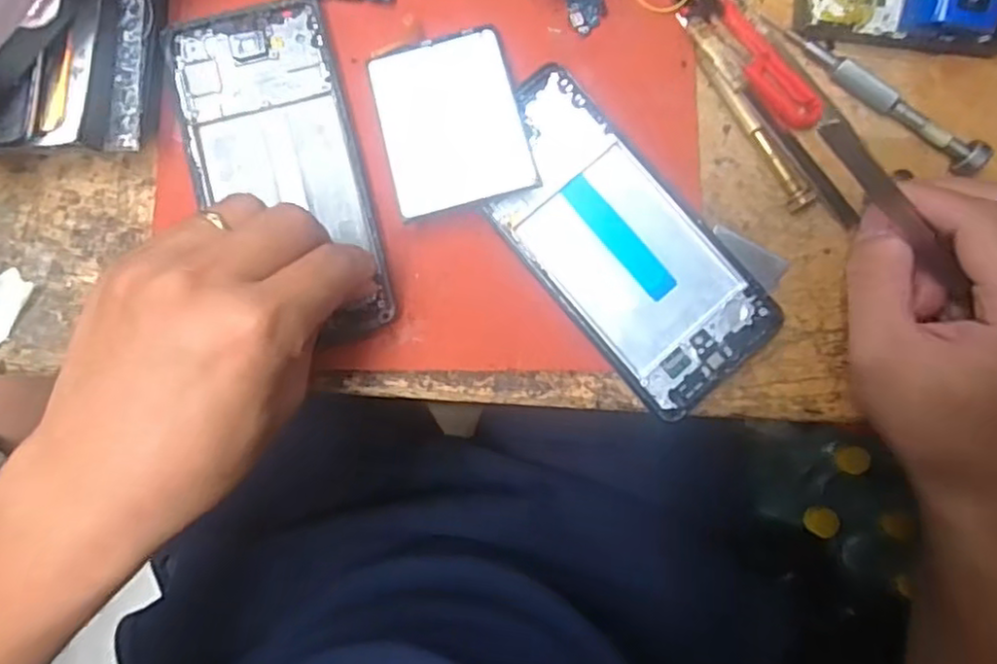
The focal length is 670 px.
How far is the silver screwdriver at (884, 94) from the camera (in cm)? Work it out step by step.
Edges: (763, 24), (987, 165)
Physical span parallel to the image plane ≈ 12.5 cm
Span in the image = √((987 - 763)² + (165 - 24)²) = 265 px
Distance = focal length × physical span / span in the image = 670 × 12.5 / 265 = 31.6 cm
